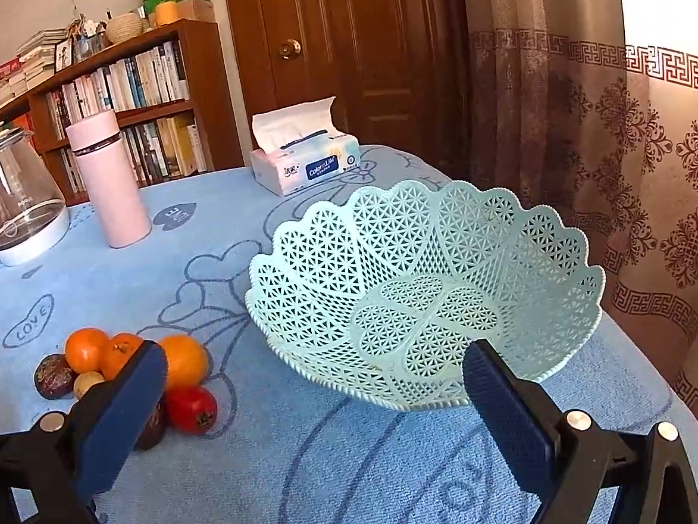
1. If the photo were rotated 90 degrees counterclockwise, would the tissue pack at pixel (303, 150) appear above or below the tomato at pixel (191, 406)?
Above.
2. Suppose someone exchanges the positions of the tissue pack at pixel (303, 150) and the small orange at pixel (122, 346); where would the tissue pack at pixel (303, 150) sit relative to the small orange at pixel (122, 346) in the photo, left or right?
Left.
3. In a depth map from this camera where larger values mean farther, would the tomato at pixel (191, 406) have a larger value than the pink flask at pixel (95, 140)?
No.
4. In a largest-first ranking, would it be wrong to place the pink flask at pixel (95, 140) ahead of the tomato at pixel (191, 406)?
No.
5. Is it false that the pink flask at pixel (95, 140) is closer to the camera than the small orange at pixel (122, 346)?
Yes.
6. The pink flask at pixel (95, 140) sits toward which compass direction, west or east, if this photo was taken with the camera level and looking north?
West.
